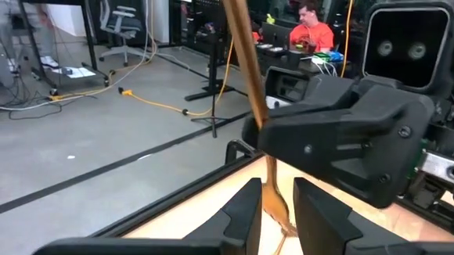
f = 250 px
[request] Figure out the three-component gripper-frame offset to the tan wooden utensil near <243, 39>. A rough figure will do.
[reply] left by 0.01 m, then up by 0.06 m, then back by 0.01 m
